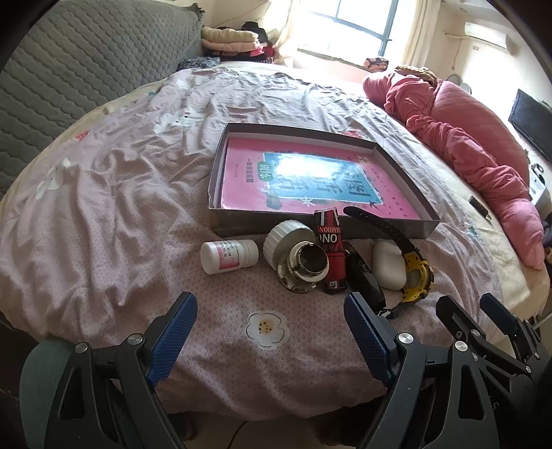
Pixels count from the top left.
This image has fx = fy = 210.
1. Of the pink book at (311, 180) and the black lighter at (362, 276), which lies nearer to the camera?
black lighter
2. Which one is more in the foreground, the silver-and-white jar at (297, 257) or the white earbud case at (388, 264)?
silver-and-white jar
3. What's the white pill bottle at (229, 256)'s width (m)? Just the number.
0.026
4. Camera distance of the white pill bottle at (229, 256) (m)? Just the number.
0.173
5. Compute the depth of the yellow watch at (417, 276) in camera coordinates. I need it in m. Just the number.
0.198
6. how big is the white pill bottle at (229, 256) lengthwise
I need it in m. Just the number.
0.052
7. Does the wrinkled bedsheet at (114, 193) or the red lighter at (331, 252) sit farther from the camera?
wrinkled bedsheet
